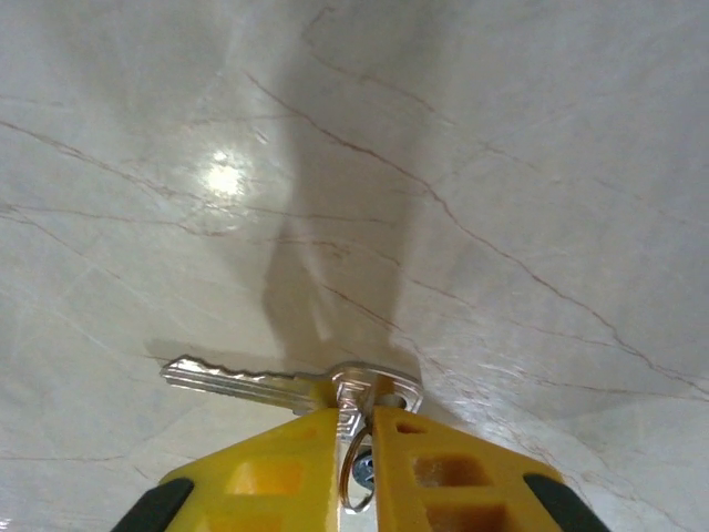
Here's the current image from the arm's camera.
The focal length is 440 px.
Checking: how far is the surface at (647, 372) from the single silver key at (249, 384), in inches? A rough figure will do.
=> Looks like 3 in.
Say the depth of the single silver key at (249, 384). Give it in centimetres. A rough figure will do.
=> Estimated at 9 cm.
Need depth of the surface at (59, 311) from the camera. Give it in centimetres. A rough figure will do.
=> The surface at (59, 311) sits about 8 cm away.
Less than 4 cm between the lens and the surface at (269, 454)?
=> no
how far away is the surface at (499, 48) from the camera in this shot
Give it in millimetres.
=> About 49 mm.
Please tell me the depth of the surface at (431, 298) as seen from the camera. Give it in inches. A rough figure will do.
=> That's 3 in.
